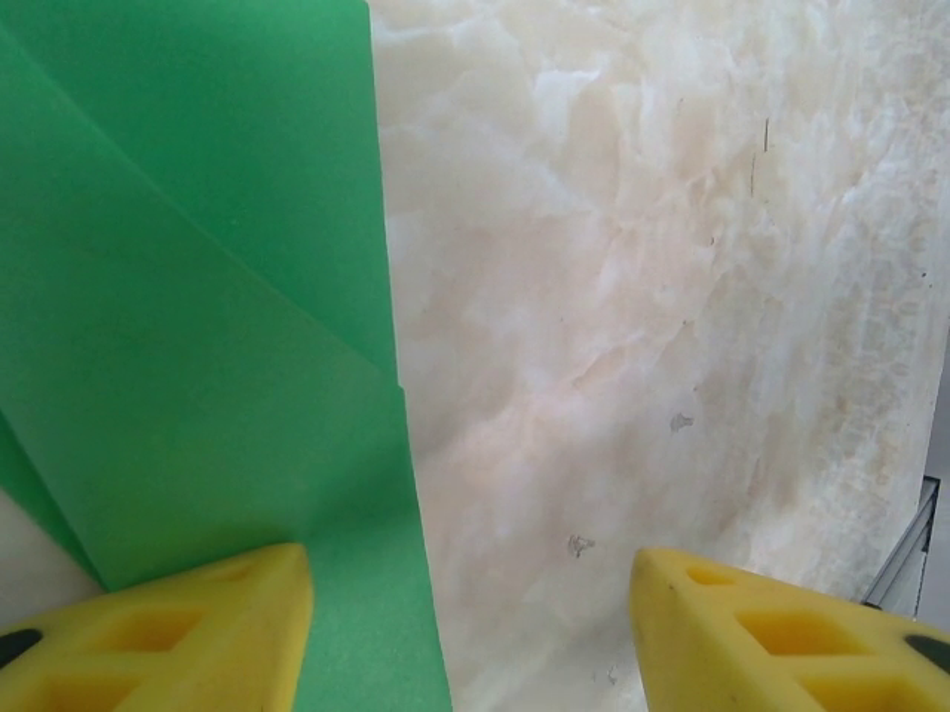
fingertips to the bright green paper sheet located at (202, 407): 1.9 inches
